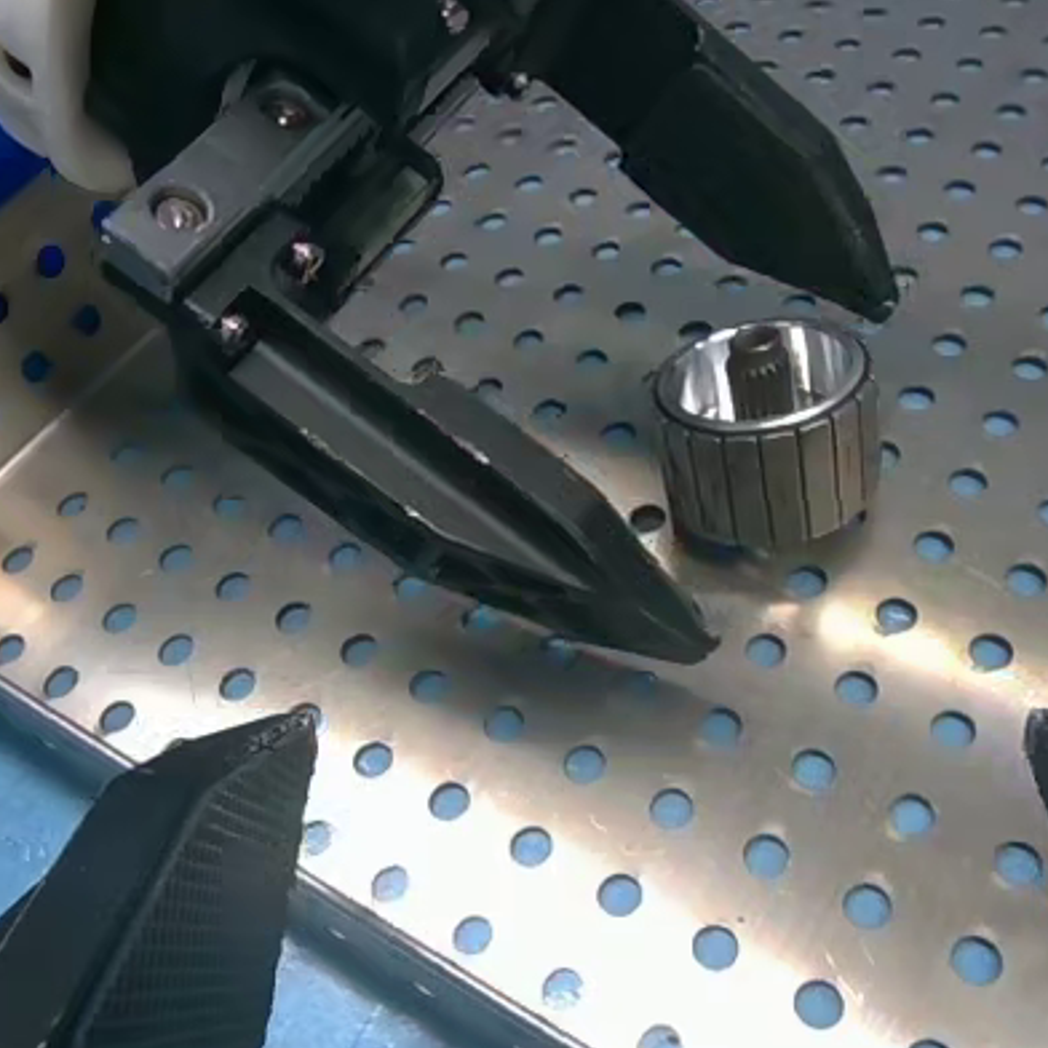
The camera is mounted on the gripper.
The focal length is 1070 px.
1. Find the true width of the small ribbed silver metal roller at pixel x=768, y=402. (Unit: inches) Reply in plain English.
The estimated width of the small ribbed silver metal roller at pixel x=768, y=402 is 1.3 inches.
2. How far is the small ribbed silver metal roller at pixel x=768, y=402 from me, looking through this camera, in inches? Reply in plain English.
The camera is separated from the small ribbed silver metal roller at pixel x=768, y=402 by 7.0 inches.
